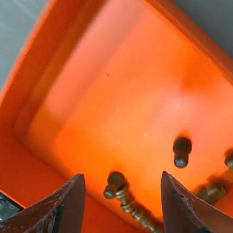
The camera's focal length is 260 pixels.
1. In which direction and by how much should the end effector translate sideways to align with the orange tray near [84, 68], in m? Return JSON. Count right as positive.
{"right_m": -0.032}
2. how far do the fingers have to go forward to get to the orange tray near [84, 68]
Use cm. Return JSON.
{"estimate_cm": 9.5}
